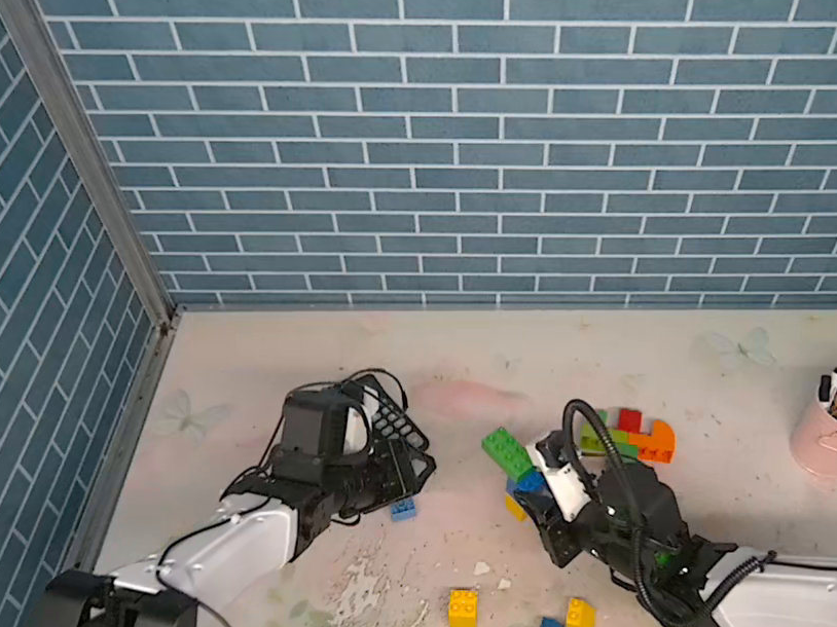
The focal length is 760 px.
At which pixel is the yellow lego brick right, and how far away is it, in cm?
(581, 621), 89.1 cm
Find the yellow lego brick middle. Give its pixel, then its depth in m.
(462, 613), 0.876 m
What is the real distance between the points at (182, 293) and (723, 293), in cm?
89.5
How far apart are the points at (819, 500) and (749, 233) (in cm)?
41.3
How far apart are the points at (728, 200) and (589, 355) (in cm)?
30.6
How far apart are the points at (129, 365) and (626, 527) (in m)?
0.858
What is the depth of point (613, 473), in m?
0.723
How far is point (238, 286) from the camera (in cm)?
124.1
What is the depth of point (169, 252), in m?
1.182
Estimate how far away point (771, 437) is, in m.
1.084
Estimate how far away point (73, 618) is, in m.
0.456
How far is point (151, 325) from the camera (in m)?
1.264
